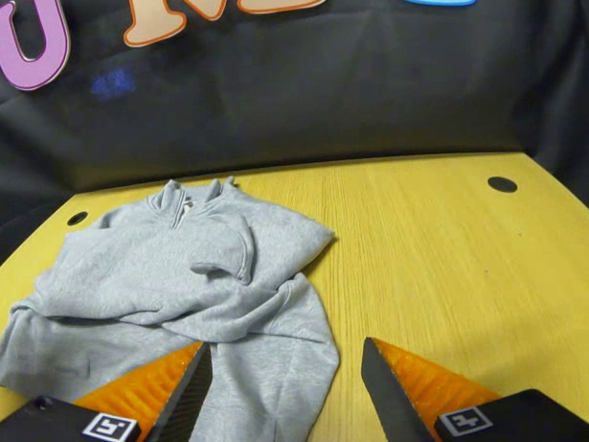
> how far apart the yellow table near (484, 281) and the surface at (546, 236)
Report lengths in cm.
15.3
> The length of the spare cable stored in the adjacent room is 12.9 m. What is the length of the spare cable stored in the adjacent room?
The spare cable is 12.9 m long.
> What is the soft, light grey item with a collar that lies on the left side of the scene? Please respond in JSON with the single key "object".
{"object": "sweatshirt"}
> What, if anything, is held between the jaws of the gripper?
Nothing
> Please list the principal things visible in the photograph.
Grey garment, yellow table, black backdrop, colourful letters, gripper fingers
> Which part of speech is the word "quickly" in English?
The word "quickly" is an adverb.
